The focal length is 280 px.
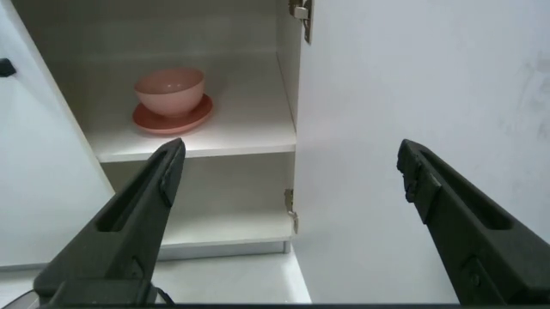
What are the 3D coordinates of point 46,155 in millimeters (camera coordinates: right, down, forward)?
(-377, -2, 463)

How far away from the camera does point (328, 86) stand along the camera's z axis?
0.328m

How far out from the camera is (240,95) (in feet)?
2.144

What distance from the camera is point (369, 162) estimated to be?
25.8 centimetres

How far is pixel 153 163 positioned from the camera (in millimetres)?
103

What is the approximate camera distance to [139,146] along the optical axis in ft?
1.710

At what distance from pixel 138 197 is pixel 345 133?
0.800ft

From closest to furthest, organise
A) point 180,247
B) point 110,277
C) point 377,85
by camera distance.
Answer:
point 110,277, point 377,85, point 180,247

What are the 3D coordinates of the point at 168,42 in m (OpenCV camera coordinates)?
(-0.317, -0.341, 0.836)

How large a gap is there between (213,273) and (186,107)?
44.6cm

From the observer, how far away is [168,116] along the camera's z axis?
556 mm

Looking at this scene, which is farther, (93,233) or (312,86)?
(312,86)

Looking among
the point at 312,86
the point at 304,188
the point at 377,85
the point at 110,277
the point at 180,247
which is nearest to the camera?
the point at 110,277

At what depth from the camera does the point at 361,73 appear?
0.822 ft

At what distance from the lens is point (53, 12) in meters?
0.754

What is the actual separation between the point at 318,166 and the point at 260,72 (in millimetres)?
427

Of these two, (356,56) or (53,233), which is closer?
(356,56)

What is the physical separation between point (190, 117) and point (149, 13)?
0.428 m

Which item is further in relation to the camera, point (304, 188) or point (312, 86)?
point (304, 188)

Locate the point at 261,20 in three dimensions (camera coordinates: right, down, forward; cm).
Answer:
(-3.9, -39.7, 81.6)

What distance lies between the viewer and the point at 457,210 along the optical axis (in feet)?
0.271

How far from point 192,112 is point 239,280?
444mm

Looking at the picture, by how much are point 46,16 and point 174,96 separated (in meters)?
0.556
